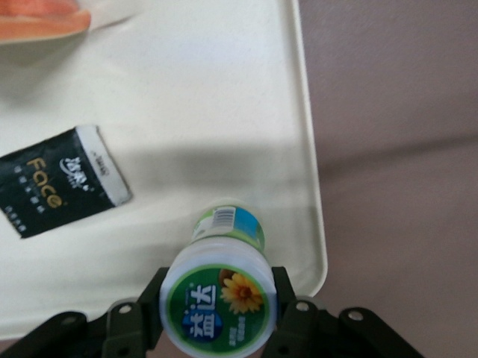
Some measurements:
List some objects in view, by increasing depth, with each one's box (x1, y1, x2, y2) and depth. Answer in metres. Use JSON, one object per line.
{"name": "black tissue packet", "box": [0, 125, 131, 238], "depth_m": 0.172}
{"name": "white plastic tray", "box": [0, 0, 326, 338], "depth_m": 0.183}

